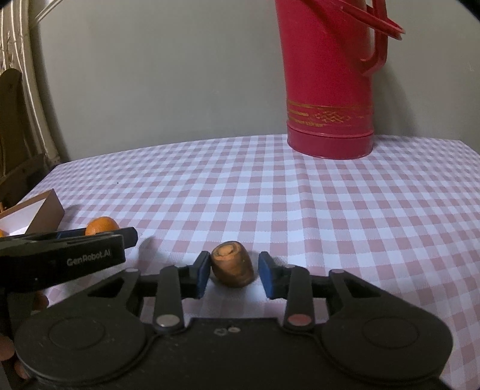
**Tell me: is the brown carrot stub at (232, 268) closer to or farther from the camera than the box at (42, 215)?**
closer

**From the viewpoint of the camera, is the round orange at (104, 224) to the right or left of the brown carrot stub at (232, 268)?**
left

**Is the brown carrot stub at (232, 268) under 0.4 inches wide? Yes or no?**
no

**Identify the direction, left or right, in which the box at (42, 215) must move to be horizontally centred in the picture.**
right

**If a person carried the brown carrot stub at (232, 268) to the round orange at (104, 224), would they be moving it farther from the camera or closer to the camera?**
farther

